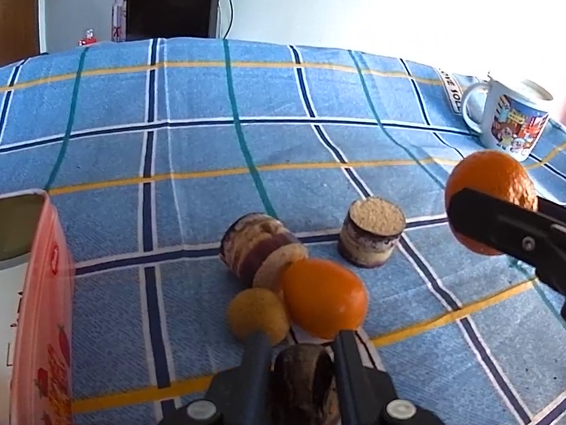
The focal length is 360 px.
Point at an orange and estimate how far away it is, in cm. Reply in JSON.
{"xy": [327, 300], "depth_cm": 15.2}
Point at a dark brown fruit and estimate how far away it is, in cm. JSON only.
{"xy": [304, 396], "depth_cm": 10.3}
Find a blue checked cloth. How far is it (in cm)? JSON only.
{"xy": [158, 142], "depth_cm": 27.3}
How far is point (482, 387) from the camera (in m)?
0.156
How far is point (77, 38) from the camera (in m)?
2.353
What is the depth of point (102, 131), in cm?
26.7
